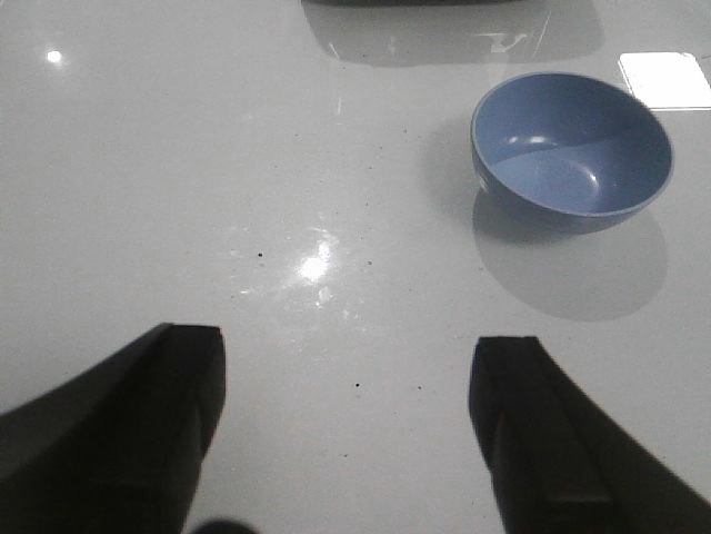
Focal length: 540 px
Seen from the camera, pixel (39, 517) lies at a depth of 66 millimeters.
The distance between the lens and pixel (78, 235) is 399 millimeters.
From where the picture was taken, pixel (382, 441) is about 318 millimeters away.
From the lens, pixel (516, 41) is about 520 millimeters away.
